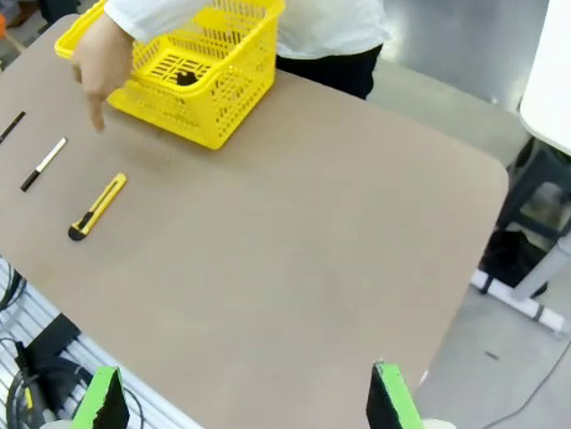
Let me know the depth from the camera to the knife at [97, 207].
about 72.4 centimetres
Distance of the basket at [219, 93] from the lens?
about 65.1 centimetres
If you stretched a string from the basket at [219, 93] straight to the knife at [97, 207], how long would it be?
about 29.0 centimetres
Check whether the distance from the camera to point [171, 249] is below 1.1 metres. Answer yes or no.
yes
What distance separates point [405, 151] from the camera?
about 72.9 centimetres
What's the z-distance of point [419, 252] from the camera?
about 64.2 centimetres
